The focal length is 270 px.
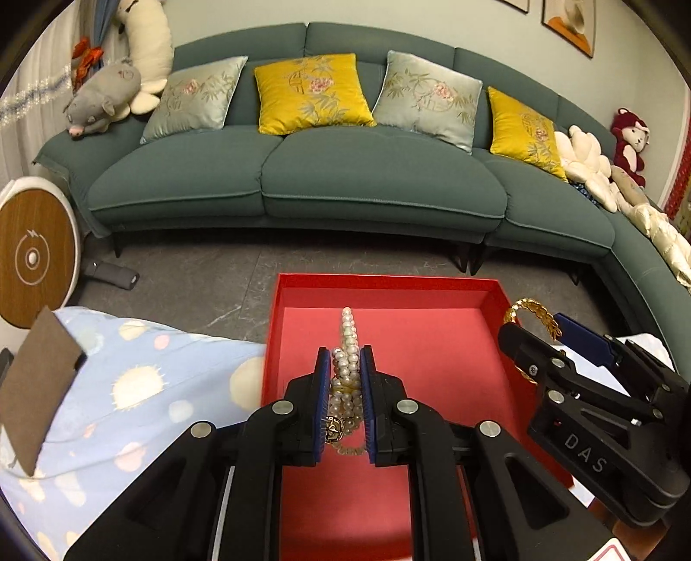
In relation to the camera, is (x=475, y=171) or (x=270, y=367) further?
(x=475, y=171)

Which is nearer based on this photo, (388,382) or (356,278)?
(388,382)

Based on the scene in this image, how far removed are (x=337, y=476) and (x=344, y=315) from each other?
13.4 cm

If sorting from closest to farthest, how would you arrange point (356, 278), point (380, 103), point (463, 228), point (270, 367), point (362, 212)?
point (270, 367) < point (356, 278) < point (362, 212) < point (463, 228) < point (380, 103)

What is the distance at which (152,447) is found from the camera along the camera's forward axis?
0.509ft

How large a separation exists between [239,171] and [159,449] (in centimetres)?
65.8

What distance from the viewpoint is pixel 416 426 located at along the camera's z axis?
2.58 inches

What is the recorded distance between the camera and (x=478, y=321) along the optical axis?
0.288 meters

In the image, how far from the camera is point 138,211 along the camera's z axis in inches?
24.40

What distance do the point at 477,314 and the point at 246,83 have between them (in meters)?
1.174

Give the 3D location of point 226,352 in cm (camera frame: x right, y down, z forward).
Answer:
(-11.5, 6.0, 23.3)

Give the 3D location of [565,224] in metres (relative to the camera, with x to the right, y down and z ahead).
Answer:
(0.760, -0.230, 0.680)

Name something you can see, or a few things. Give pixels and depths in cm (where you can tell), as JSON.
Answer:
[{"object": "red tray", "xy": [453, 345], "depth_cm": 26.5}, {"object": "pearl bracelet", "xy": [348, 345]}]

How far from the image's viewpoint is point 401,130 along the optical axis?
859mm

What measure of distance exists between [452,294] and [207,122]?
1012mm

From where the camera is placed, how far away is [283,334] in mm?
256

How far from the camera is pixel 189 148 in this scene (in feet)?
2.167

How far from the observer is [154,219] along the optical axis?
2.168 feet
